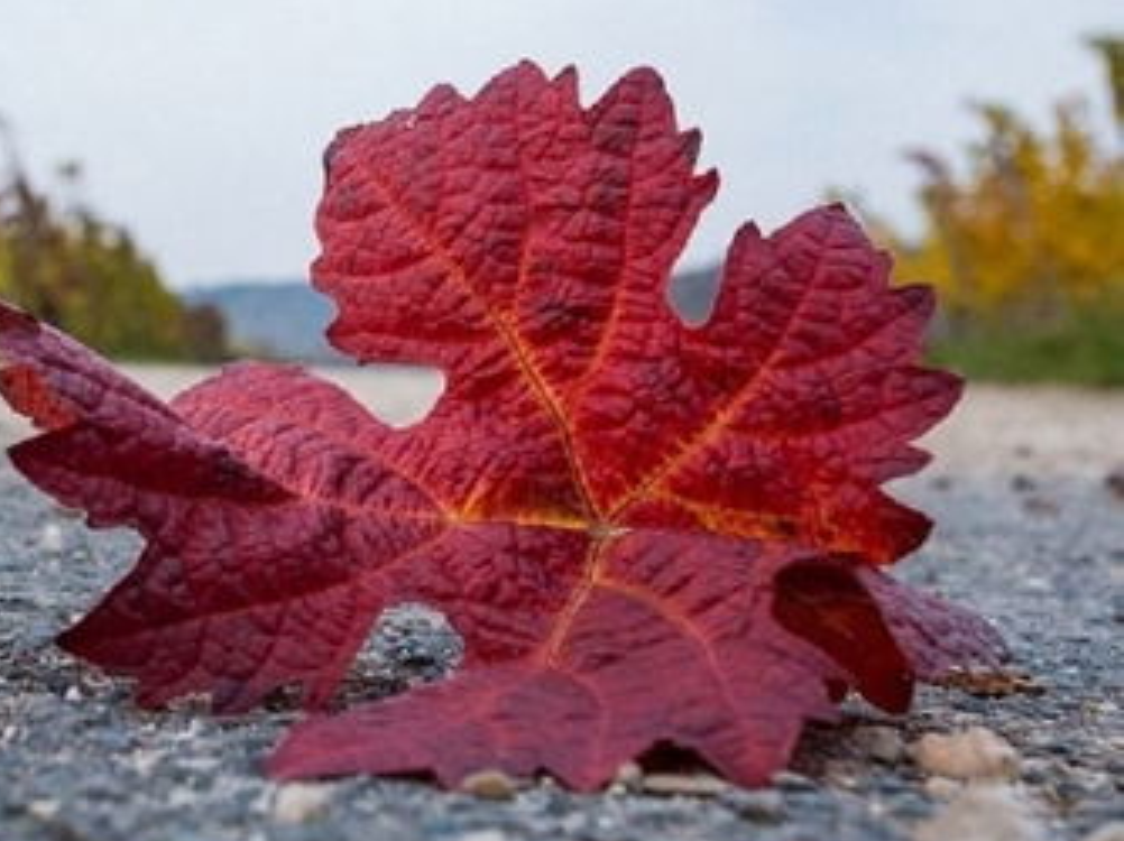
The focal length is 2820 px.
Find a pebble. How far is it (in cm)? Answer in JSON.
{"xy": [984, 839], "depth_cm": 31.2}
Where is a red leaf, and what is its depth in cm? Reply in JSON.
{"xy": [523, 459], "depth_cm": 38.4}
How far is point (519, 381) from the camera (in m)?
0.385
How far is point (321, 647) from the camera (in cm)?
36.6
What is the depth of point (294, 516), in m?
0.375
